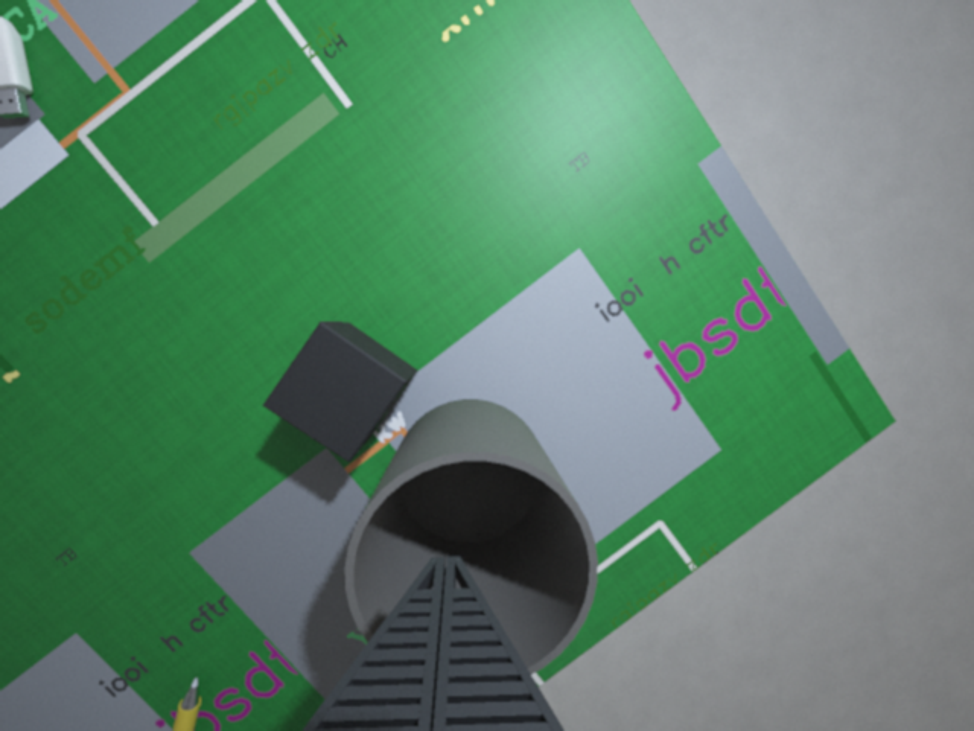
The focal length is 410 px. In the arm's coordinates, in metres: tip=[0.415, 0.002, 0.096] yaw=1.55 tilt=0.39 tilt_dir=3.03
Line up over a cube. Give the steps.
Cube: at (340, 387)
Spot straight below the gripper: (456, 435)
Error right in the image ~ -0.052 m
Error up in the image ~ 0.036 m
Image right, in the arm's axes = (cos(yaw), sin(yaw)) = (cos(1.55), sin(1.55)) = (0.021, 1.000)
Image up, in the arm's axes = (-sin(yaw), cos(yaw)) = (-1.000, 0.021)
Move = error right * image right + error up * image up = -0.052 * (0.021, 1.000) + 0.036 * (-1.000, 0.021) = (-0.037, -0.051) m
New position = tip + move = (0.415, 0.002) + (-0.037, -0.051) = (0.378, -0.049) m
Distance to move = sqrt((-0.037)**2 + (-0.051)**2) = 0.063 m
Lined up before moving (within 0.02 m)? 0.063 >= 0.02, so no
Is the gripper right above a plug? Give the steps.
Plug: at (12, 73)
Spot straight below the gripper: (456, 435)
Error right in the image ~ -0.215 m
Error up in the image ~ 0.191 m
Image right, in the arm's axes = (cos(yaw), sin(yaw)) = (cos(1.55), sin(1.55)) = (0.021, 1.000)
Image up, in the arm's axes = (-sin(yaw), cos(yaw)) = (-1.000, 0.021)
Move = error right * image right + error up * image up = -0.215 * (0.021, 1.000) + 0.191 * (-1.000, 0.021) = (-0.196, -0.211) m
New position = tip + move = (0.415, 0.002) + (-0.196, -0.211) = (0.219, -0.209) m
Distance to move = sqrt((-0.196)**2 + (-0.211)**2) = 0.288 m
Lined up (within 0.02 m)? 0.288 >= 0.02, so no
